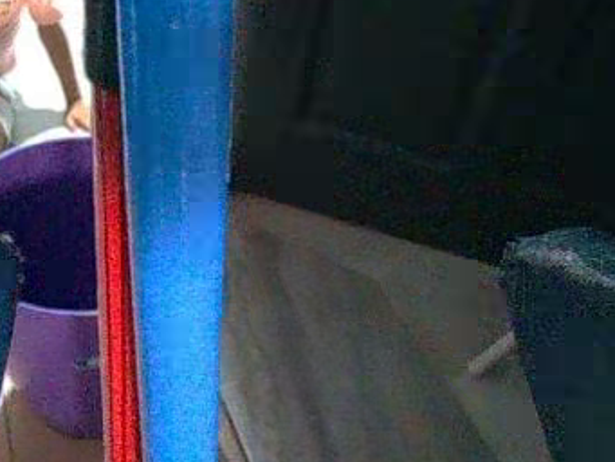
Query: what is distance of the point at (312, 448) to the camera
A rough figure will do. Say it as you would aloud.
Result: ninety-two centimetres
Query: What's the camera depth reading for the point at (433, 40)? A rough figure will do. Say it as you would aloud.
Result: ninety-nine centimetres
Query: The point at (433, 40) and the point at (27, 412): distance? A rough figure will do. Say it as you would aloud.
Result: seventy-one centimetres
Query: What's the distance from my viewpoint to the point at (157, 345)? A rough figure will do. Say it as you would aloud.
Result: fifteen centimetres
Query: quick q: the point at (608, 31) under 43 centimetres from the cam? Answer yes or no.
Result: no
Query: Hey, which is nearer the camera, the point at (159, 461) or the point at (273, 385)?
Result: the point at (159, 461)
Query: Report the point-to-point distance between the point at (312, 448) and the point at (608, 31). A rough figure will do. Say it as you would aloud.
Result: sixty-three centimetres
